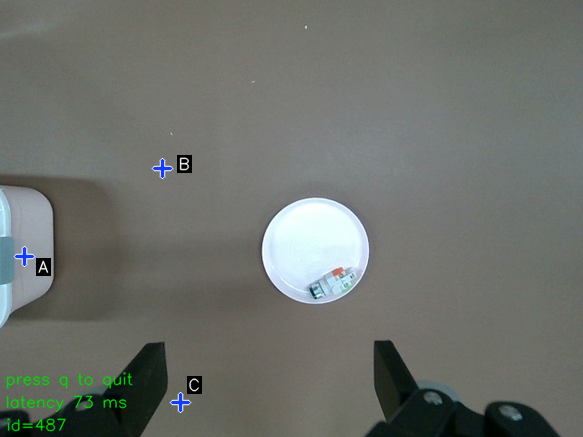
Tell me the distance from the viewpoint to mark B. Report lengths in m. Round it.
0.62 m.
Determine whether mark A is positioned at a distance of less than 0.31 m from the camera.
No.
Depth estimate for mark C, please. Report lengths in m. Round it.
0.65 m.
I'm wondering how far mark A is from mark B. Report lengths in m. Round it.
0.25 m.
